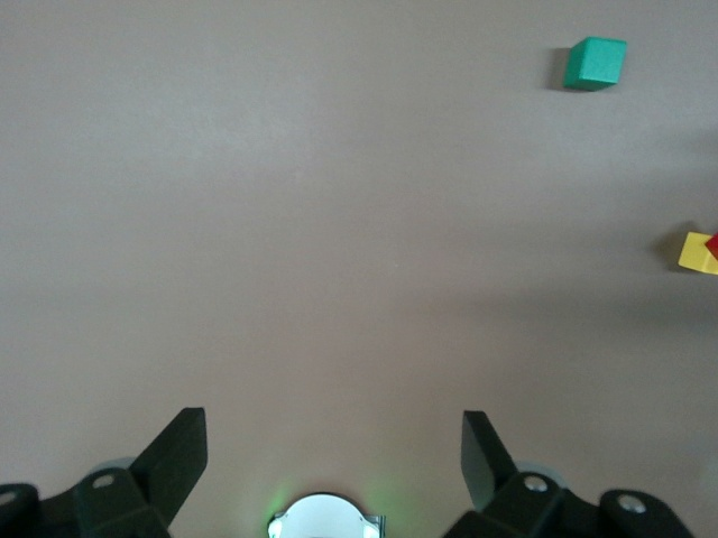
1. How far away from the viewer does the yellow cube located at x=698, y=253 sit, in centimetres?
59.9 cm
2. In this photo, does the green cube located at x=596, y=63 lie less than 40 cm from the point the shot was taken from? (yes/no)
no
3. camera to point x=95, y=335 distance pls
Give it in centimetres.
68.0 cm
